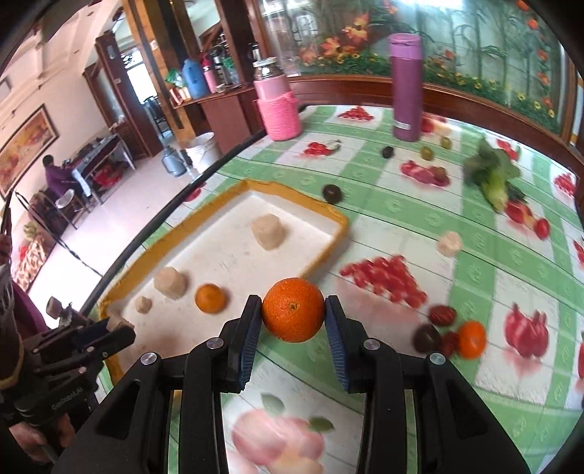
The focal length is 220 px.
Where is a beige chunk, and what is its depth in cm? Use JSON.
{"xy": [268, 231], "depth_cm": 24.3}
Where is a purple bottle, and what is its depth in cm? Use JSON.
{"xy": [402, 106], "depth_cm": 32.5}
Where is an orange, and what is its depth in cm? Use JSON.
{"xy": [292, 306], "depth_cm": 11.0}
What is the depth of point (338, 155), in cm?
37.2
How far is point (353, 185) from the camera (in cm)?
31.2
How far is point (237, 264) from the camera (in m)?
0.264
